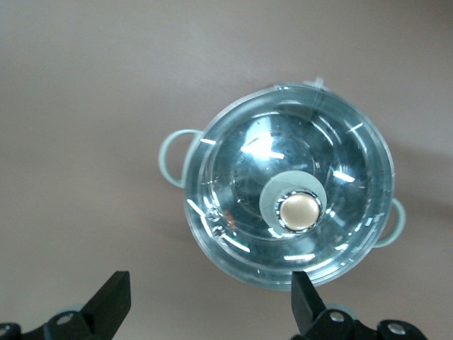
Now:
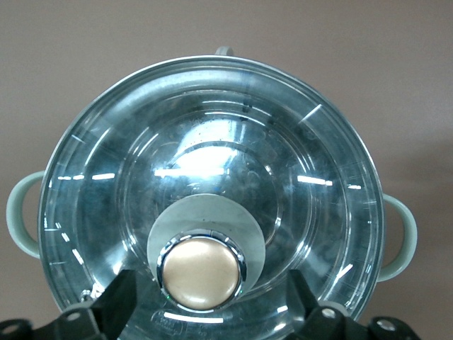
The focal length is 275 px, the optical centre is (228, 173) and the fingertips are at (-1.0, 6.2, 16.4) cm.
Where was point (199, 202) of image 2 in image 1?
[298, 174]
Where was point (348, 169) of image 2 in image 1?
[376, 175]
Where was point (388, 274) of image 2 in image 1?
[380, 243]
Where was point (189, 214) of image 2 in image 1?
[291, 180]
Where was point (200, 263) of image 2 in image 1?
[302, 206]
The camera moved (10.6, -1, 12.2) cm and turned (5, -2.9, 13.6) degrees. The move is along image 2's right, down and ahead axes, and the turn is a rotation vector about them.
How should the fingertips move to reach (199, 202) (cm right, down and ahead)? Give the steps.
Same point in image 1: (298, 174)
Lens distortion: small
Without the rotation = (298, 174) rotated by (-5, 2.9, -13.6) degrees = (314, 180)
Disparity in x = 314 − 199 = 115 px
Pixels from centre = 314 − 228 = 86 px
Depth = (focal length × move right − pixels from centre × move ahead) / disparity = (275 × 10.6 − 86 × 12.2) / 115 = (2915 − 1049.2) / 115 = 1865.8 / 115 = 16.2 cm
Right of the camera = (x − centre x) × depth / focal length = (199 − 228) × 16.2 / 275 = -1.7 cm
Down from the camera = (y − centre y) × depth / focal length = (202 − 173) × 16.2 / 275 = 1.7 cm
Offset = (right, down, depth) − fingertips = (-1.7, 1.7, 16.2) − (-1.0, 6.2, 16.4) = (-0.7, -4.5, -0.2) cm
Between the fingers? no
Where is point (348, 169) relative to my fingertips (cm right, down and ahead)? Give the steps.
Same point in image 1: (376, 175)
Lens distortion: small
Without the rotation = (376, 175) rotated by (-5, 2.9, -13.6) degrees = (393, 162)
Disparity in x = 393 − 348 = 45 px
Pixels from centre = 393 − 228 = 165 px
Depth = (focal length × move right − pixels from centre × move ahead) / disparity = (275 × 10.6 − 165 × 12.2) / 45 = (2915 − 2013) / 45 = 902 / 45 = 20.0 cm
Right of the camera = (x − centre x) × depth / focal length = (348 − 228) × 20.0 / 275 = 8.7 cm
Down from the camera = (y − centre y) × depth / focal length = (169 − 173) × 20.0 / 275 = -0.3 cm
Offset = (right, down, depth) − fingertips = (8.7, -0.3, 20.0) − (-1.0, 6.2, 16.4) = (9.7, -6.5, 3.6) cm
Between the fingers? no
